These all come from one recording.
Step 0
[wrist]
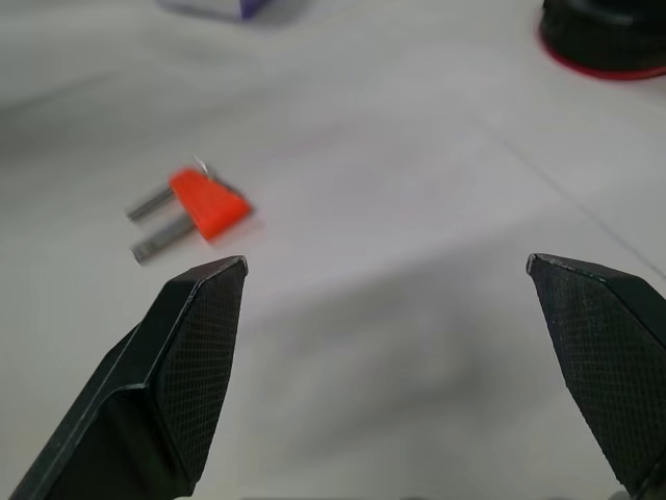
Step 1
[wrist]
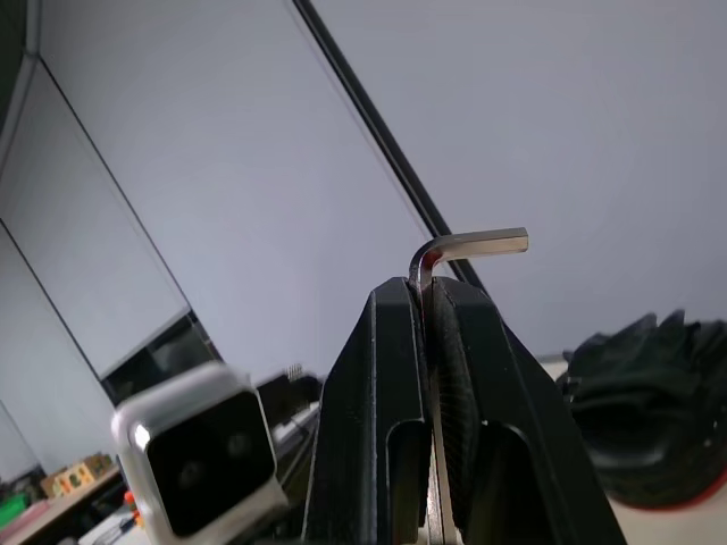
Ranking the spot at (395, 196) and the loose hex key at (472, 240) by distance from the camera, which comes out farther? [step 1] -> My answer is the spot at (395, 196).
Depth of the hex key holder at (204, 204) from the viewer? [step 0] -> The camera is 23.1 centimeters from the hex key holder at (204, 204).
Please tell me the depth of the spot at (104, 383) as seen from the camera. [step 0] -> It's about 5.8 centimeters away.
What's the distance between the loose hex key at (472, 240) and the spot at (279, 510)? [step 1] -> Just about 12.2 centimeters.
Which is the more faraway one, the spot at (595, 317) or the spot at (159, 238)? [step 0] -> The spot at (159, 238) is deeper.
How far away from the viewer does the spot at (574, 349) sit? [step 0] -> Somewhere near 8.3 centimeters.
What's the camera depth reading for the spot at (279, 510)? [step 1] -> Looks like 16.0 centimeters.
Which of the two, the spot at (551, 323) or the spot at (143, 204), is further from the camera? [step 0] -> It's the spot at (143, 204).
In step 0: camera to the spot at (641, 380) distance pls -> I'd estimate 6.4 centimeters.
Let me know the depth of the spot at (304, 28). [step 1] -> Maybe 106.2 centimeters.
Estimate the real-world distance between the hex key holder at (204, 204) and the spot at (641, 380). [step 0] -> Straight line: 20.9 centimeters.
